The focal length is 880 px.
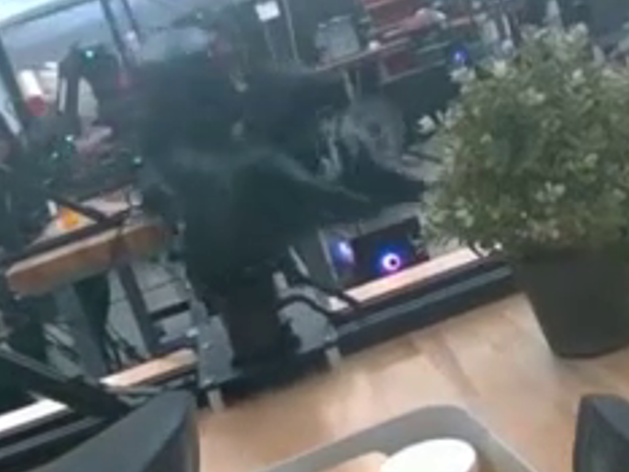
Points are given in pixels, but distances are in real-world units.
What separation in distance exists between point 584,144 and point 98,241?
1544mm

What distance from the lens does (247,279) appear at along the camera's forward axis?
0.743 metres

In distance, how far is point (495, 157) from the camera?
0.542m

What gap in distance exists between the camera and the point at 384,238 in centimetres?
283.1

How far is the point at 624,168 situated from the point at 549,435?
0.168m

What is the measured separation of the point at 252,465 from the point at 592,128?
0.318 m

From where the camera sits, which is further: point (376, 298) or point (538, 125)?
point (376, 298)

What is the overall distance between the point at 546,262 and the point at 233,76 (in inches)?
10.20

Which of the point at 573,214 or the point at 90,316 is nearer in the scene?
the point at 573,214

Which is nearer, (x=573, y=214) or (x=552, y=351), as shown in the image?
(x=573, y=214)

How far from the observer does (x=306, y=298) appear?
777 millimetres

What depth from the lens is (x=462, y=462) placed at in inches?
14.80

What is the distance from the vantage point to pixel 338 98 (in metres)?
0.664

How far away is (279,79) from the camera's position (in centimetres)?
63.1

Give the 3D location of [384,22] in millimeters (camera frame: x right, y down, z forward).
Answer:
(359, -1082, 4548)

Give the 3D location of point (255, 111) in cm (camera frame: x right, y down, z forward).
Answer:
(-4.2, -8.8, 63.4)

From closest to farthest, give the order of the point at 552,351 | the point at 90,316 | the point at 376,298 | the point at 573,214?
1. the point at 573,214
2. the point at 552,351
3. the point at 376,298
4. the point at 90,316

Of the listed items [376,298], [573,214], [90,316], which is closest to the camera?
[573,214]

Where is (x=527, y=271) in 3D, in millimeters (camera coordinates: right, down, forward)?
(145, 24, 595)

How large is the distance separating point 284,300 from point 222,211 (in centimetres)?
16.7

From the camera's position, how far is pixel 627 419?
9.5 centimetres

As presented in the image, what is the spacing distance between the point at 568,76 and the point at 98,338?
1.669 m

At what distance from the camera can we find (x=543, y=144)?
53.6 centimetres
